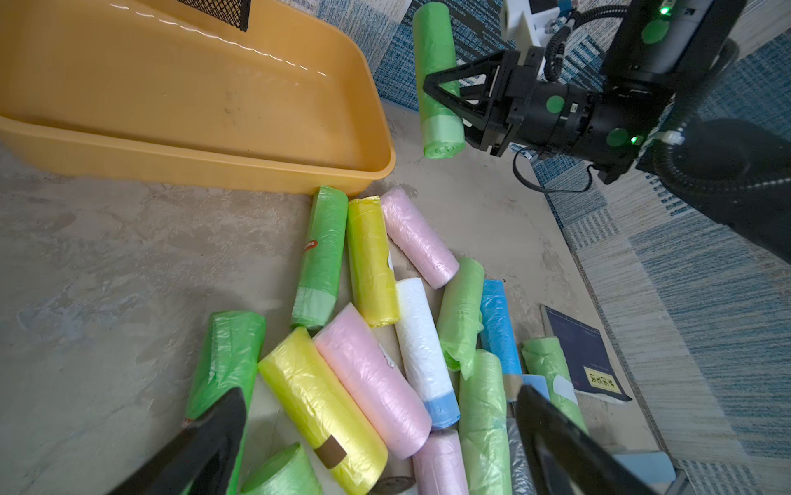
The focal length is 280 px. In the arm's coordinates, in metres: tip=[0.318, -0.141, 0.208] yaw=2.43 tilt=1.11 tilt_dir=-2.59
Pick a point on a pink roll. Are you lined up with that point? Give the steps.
Pink roll: at (368, 376)
Where the gripper would land if it went straight down: (266, 413)
Error right in the picture ≈ 0.071 m
Error up in the picture ≈ 0.026 m
Picture right, in the arm's axes = (cos(yaw), sin(yaw)) = (cos(2.43), sin(2.43)) = (-0.757, 0.653)
Picture up, in the arm's axes = (-sin(yaw), cos(yaw)) = (-0.653, -0.757)
Move = error right · picture right + error up · picture up = 0.071 · (-0.757, 0.653) + 0.026 · (-0.653, -0.757) = (-0.071, 0.027) m
Goal = tip + move = (0.318, -0.141) + (-0.071, 0.027) = (0.247, -0.114) m
Length of the move = √((-0.071)² + 0.027²) = 0.076 m
Lined up (within 0.02 m)? 0.076 ≥ 0.02, so no
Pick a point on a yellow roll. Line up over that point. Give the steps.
Yellow roll: at (317, 399)
Where the gripper would land if it went straight down: (266, 413)
Error right in the picture ≈ 0.028 m
Error up in the picture ≈ 0.009 m
Picture right, in the arm's axes = (cos(yaw), sin(yaw)) = (cos(2.43), sin(2.43)) = (-0.757, 0.653)
Picture up, in the arm's axes = (-sin(yaw), cos(yaw)) = (-0.653, -0.757)
Move = error right · picture right + error up · picture up = 0.028 · (-0.757, 0.653) + 0.009 · (-0.653, -0.757) = (-0.027, 0.011) m
Goal = tip + move = (0.318, -0.141) + (-0.027, 0.011) = (0.291, -0.130) m
Length of the move = √((-0.027)² + 0.011²) = 0.029 m
Lined up before the move (within 0.02 m)? 0.029 ≥ 0.02, so no
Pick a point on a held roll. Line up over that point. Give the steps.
Held roll: at (434, 64)
Where the gripper would land if it went straight down: (266, 413)
Error right in the picture ≈ 0.072 m
Error up in the picture ≈ 0.292 m
Picture right, in the arm's axes = (cos(yaw), sin(yaw)) = (cos(2.43), sin(2.43)) = (-0.757, 0.653)
Picture up, in the arm's axes = (-sin(yaw), cos(yaw)) = (-0.653, -0.757)
Move = error right · picture right + error up · picture up = 0.072 · (-0.757, 0.653) + 0.292 · (-0.653, -0.757) = (-0.245, -0.174) m
Goal = tip + move = (0.318, -0.141) + (-0.245, -0.174) = (0.073, -0.315) m
Length of the move = √((-0.245)² + (-0.174)²) = 0.301 m
Lined up before the move (within 0.02 m)? 0.301 ≥ 0.02, so no
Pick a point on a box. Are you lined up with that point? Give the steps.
Box: at (193, 98)
Where the gripper would land if it went straight down: (266, 413)
Error right in the picture ≈ -0.141 m
Error up in the picture ≈ 0.283 m
Picture right, in the arm's axes = (cos(yaw), sin(yaw)) = (cos(2.43), sin(2.43)) = (-0.757, 0.653)
Picture up, in the arm's axes = (-sin(yaw), cos(yaw)) = (-0.653, -0.757)
Move = error right · picture right + error up · picture up = -0.141 · (-0.757, 0.653) + 0.283 · (-0.653, -0.757) = (-0.078, -0.306) m
Goal = tip + move = (0.318, -0.141) + (-0.078, -0.306) = (0.240, -0.447) m
Length of the move = √((-0.078)² + (-0.306)²) = 0.316 m
Lined up (within 0.02 m)? 0.316 ≥ 0.02, so no
